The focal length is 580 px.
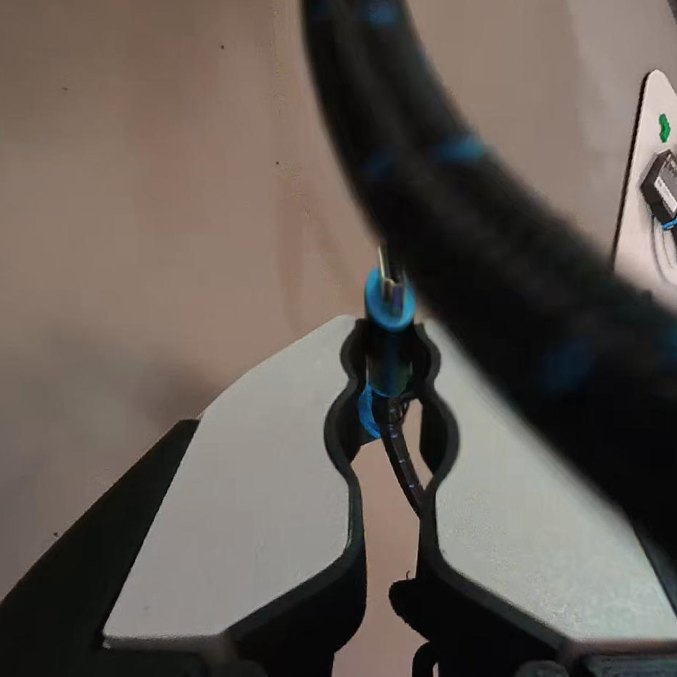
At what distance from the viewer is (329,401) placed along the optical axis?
100 mm

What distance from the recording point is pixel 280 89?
0.233 m

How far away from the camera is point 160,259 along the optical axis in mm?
202

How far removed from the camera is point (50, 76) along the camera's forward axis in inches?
7.22

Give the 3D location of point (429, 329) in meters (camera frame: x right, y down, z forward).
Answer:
(0.019, -0.001, 0.118)

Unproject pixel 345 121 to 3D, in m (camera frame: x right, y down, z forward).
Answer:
(0.001, -0.027, 0.074)

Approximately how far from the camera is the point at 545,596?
0.065 metres

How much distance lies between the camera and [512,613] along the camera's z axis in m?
0.063

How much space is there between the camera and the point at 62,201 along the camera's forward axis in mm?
184

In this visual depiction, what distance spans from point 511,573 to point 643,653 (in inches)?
0.63

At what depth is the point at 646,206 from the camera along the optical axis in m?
0.432

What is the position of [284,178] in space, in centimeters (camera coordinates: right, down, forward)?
(-1.9, -6.2, 23.3)

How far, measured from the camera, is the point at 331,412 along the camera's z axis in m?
0.097
